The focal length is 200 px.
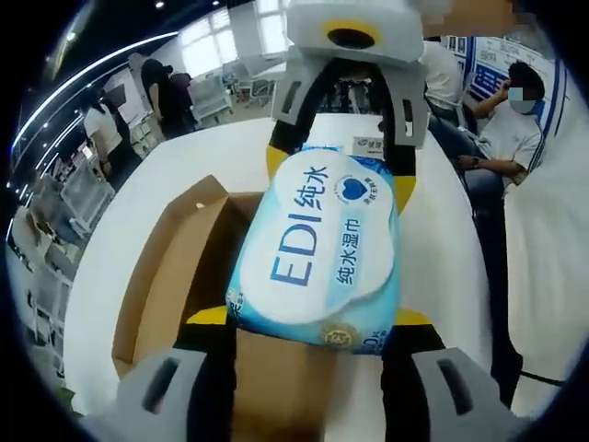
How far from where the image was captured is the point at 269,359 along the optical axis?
0.196 m

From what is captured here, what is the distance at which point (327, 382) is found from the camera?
17.3 centimetres

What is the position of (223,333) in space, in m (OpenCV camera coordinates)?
(-0.037, 0.049, 0.071)

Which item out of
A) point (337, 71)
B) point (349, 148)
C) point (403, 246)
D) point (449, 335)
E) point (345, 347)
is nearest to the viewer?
point (345, 347)

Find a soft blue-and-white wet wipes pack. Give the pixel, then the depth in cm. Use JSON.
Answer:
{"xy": [317, 253], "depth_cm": 9.0}

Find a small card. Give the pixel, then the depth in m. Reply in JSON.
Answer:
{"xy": [370, 143], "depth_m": 0.356}

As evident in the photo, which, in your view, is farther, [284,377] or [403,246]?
[403,246]

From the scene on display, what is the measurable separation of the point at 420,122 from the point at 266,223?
0.119 meters

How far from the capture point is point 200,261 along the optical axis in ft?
0.619

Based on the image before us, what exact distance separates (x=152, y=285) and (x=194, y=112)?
257.2 cm

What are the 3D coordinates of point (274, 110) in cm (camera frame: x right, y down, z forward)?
(-2.4, -8.6, 12.9)

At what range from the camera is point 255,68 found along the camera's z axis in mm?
1710

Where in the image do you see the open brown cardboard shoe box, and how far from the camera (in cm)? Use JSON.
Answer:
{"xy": [170, 272], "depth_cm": 21.4}

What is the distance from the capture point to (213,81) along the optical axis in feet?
5.645

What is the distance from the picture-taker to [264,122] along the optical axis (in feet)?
1.967

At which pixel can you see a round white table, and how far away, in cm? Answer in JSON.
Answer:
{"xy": [442, 249], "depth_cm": 25.6}

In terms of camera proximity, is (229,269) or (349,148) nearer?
(229,269)

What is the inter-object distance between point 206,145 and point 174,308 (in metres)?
0.574

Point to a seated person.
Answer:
[511, 128]

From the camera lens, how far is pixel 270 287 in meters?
0.084

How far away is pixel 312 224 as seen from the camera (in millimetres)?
98

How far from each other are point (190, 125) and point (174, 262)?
3016 millimetres
